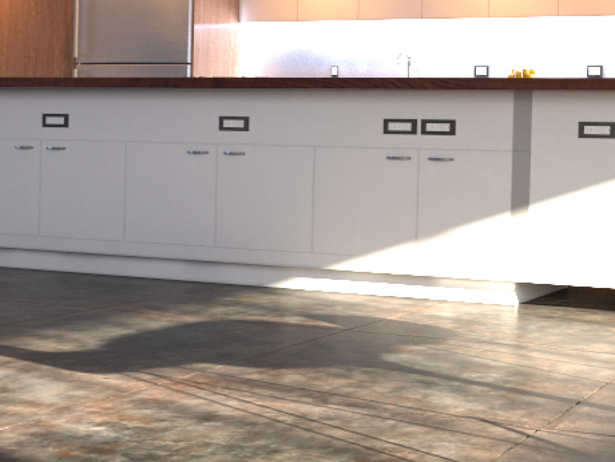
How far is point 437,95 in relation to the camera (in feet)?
16.7

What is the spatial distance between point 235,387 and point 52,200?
308 centimetres

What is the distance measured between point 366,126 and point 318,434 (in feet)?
8.74

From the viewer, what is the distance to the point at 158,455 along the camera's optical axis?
102 inches

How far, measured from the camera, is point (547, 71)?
307 inches

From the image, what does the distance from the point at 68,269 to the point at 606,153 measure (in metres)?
2.85

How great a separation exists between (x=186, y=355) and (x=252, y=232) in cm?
182

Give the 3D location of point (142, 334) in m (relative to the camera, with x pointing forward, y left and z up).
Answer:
(4.22, 0.56, -0.35)

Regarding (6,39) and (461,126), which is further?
(6,39)

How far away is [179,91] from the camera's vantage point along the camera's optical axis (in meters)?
5.74

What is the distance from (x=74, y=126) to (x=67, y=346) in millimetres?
2290

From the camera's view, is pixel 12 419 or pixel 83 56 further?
pixel 83 56

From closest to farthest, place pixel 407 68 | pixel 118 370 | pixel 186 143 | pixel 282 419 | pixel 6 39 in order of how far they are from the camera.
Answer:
pixel 282 419, pixel 118 370, pixel 186 143, pixel 407 68, pixel 6 39

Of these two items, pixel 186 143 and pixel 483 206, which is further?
pixel 186 143

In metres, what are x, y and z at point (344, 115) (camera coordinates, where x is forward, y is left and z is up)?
(5.31, -0.16, 0.51)

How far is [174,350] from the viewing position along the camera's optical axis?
390 cm

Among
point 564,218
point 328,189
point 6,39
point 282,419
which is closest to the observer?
point 282,419

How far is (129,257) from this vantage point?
19.7 feet

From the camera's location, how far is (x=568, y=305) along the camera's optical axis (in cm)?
500

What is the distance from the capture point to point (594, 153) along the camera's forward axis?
4753mm

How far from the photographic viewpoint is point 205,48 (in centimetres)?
835

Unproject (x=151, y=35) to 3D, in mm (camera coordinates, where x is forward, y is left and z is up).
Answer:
(8317, 1061, 1346)

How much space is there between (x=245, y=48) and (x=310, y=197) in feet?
11.8
